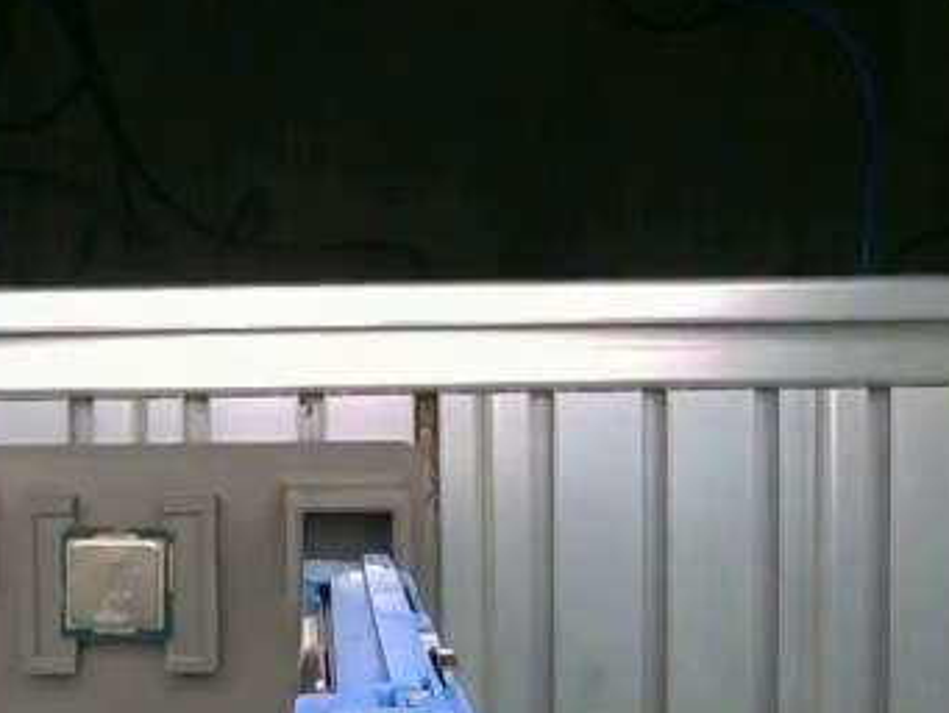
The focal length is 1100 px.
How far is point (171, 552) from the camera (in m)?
0.364
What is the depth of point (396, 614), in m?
0.200
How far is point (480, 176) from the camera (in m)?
1.211
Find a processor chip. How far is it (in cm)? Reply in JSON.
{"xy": [118, 569], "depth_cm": 36.2}
